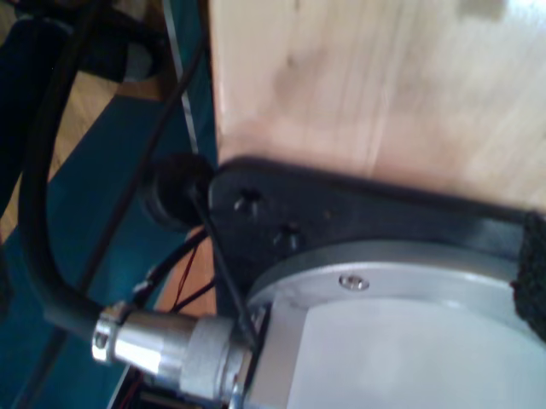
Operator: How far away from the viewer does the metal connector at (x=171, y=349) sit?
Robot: 6.3 inches
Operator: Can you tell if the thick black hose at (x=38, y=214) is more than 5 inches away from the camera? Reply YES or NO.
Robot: YES
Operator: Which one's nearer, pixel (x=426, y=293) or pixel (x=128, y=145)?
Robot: Pixel (x=426, y=293)
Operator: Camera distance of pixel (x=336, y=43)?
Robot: 4.5 inches
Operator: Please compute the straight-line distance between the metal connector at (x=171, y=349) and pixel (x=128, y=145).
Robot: 42.1 inches
